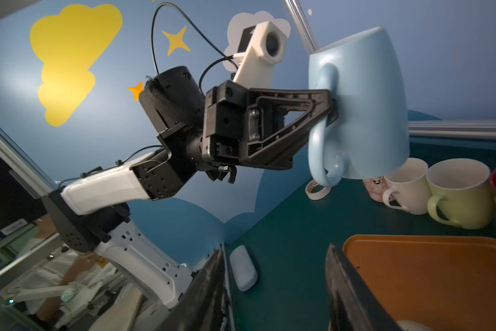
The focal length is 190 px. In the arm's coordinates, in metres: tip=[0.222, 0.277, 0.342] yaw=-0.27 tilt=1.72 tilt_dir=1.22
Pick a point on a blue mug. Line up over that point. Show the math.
Blue mug: at (361, 148)
Going straight down, the gripper lands: below the picture
Offset right in the picture: about 0.086 m
Offset up in the picture: about 0.075 m
Picture right, in the arm's axes = (cos(yaw), sin(yaw)) = (cos(-0.27), sin(-0.27)) = (0.964, -0.267)
Picture up, in the arm's axes = (-sin(yaw), cos(yaw)) = (0.267, 0.964)
Move = offset right * picture right + offset up * picture up = 0.086 * (0.964, -0.267) + 0.075 * (0.267, 0.964) = (0.103, 0.049) m
Goal = tip + move = (0.222, 0.277) + (0.103, 0.049) = (0.325, 0.326) m
Distance to move = sqrt(0.103^2 + 0.049^2) = 0.114 m
Lined up before moving (within 0.02 m)? 0.114 >= 0.02, so no
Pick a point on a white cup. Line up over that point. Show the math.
White cup: at (403, 184)
Going straight down, the gripper lands: below the picture
Offset right in the picture: about 0.199 m
Offset up in the picture: about 0.267 m
Picture right, in the arm's axes = (cos(yaw), sin(yaw)) = (cos(-0.27), sin(-0.27)) = (0.964, -0.267)
Picture up, in the arm's axes = (-sin(yaw), cos(yaw)) = (0.267, 0.964)
Move = offset right * picture right + offset up * picture up = 0.199 * (0.964, -0.267) + 0.267 * (0.267, 0.964) = (0.263, 0.204) m
Goal = tip + move = (0.222, 0.277) + (0.263, 0.204) = (0.485, 0.481) m
Distance to move = sqrt(0.263^2 + 0.204^2) = 0.333 m
Lined up before moving (within 0.02 m)? 0.333 >= 0.02, so no
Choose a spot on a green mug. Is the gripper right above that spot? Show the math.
Green mug: at (456, 177)
Going straight down, the gripper lands: below the picture
Offset right in the picture: about 0.279 m
Offset up in the picture: about 0.243 m
Picture right, in the arm's axes = (cos(yaw), sin(yaw)) = (cos(-0.27), sin(-0.27)) = (0.964, -0.267)
Picture up, in the arm's axes = (-sin(yaw), cos(yaw)) = (0.267, 0.964)
Move = offset right * picture right + offset up * picture up = 0.279 * (0.964, -0.267) + 0.243 * (0.267, 0.964) = (0.334, 0.160) m
Goal = tip + move = (0.222, 0.277) + (0.334, 0.160) = (0.556, 0.437) m
Distance to move = sqrt(0.334^2 + 0.160^2) = 0.370 m
Lined up (within 0.02 m)? 0.370 >= 0.02, so no
